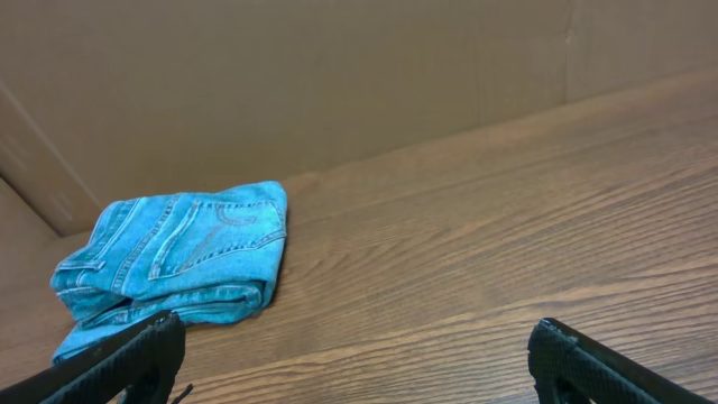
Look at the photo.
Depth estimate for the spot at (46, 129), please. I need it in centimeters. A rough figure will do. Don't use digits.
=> Fifty-five centimetres.
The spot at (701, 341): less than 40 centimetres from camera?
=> Yes.
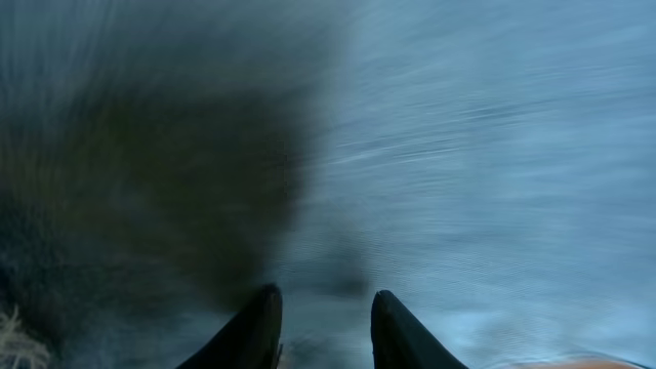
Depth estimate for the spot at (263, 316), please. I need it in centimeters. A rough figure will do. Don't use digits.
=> Eight centimetres.
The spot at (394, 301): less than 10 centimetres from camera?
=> Yes.
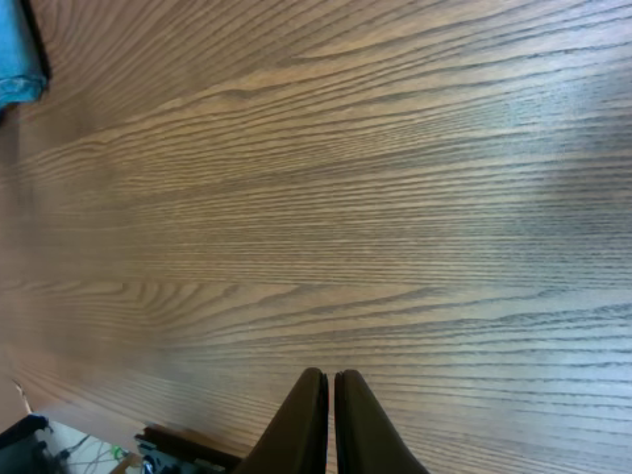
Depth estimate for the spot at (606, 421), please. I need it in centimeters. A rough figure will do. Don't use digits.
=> Twenty-four centimetres.
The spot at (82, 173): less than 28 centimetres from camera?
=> No.
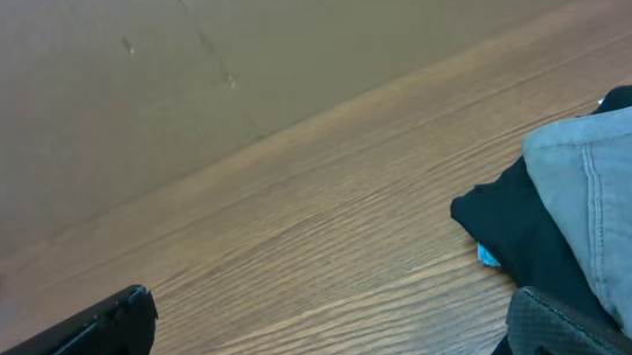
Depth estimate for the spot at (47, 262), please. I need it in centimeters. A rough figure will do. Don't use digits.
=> Sixty-three centimetres.
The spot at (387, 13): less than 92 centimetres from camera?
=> Yes.
